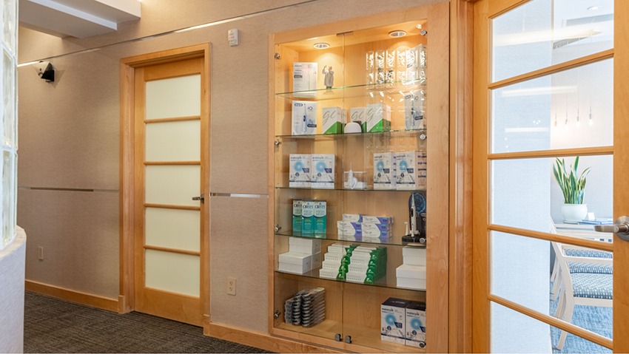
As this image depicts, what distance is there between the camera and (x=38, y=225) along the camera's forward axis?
425cm

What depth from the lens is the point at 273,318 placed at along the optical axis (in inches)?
112

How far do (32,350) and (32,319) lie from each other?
75 centimetres

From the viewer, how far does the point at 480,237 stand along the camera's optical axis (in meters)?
2.24

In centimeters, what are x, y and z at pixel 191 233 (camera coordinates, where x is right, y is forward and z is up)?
(-105, 346, -49)

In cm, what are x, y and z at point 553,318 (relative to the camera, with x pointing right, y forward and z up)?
(108, 183, -64)

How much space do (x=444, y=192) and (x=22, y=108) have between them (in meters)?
4.49

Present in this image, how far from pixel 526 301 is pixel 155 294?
9.72 feet

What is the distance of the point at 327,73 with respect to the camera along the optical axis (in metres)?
2.71

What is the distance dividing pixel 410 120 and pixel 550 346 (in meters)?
1.35

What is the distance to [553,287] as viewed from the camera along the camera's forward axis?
183 cm

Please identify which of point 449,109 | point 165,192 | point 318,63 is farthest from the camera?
point 165,192

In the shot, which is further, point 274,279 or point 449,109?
point 274,279

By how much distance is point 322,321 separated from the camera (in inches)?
110

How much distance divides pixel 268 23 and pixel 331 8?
0.50m

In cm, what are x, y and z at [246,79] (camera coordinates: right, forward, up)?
(-50, 297, 72)

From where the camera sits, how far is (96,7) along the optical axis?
323 centimetres

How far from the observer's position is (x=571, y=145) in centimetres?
177

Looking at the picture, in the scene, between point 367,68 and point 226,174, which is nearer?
point 367,68

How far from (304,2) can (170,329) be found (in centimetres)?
267

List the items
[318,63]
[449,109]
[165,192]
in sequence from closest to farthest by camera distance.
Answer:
[449,109] < [318,63] < [165,192]

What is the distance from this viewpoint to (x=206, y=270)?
3.16m

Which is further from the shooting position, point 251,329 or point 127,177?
point 127,177
